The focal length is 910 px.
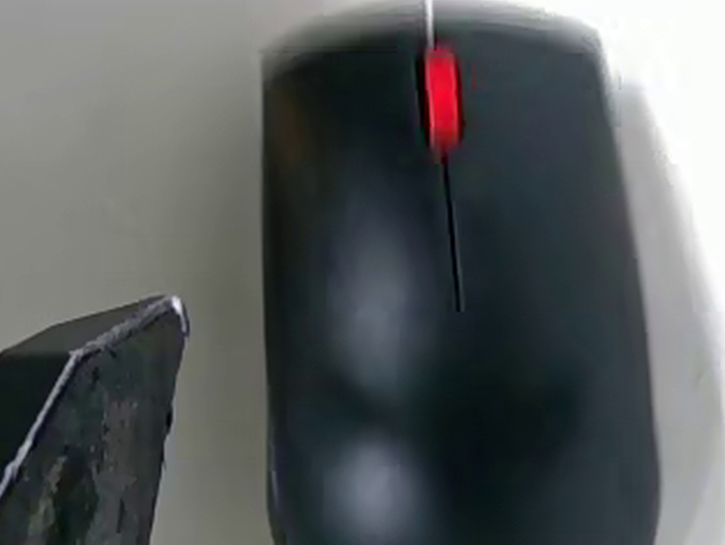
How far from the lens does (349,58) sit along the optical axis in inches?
5.19

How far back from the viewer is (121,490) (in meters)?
0.078

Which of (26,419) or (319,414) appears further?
(319,414)

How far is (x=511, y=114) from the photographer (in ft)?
0.426

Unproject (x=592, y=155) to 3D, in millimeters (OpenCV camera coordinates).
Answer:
(34, -18, 133)

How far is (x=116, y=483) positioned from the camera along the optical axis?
0.077 metres

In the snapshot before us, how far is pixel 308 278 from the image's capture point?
0.425 feet

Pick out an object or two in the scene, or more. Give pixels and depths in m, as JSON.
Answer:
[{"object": "mouse cover", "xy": [444, 416], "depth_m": 0.120}]

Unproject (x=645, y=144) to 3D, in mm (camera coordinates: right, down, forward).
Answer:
(48, -22, 151)

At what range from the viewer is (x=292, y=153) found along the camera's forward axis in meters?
0.134

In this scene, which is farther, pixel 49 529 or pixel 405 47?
pixel 405 47

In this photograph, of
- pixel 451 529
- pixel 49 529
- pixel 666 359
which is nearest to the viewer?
pixel 49 529

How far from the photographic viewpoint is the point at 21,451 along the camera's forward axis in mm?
64

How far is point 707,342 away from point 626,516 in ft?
0.121

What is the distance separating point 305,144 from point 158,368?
5.3cm

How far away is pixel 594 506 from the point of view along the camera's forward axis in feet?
0.397

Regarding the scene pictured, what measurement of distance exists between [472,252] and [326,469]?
0.119 feet

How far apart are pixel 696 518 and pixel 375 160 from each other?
77 millimetres
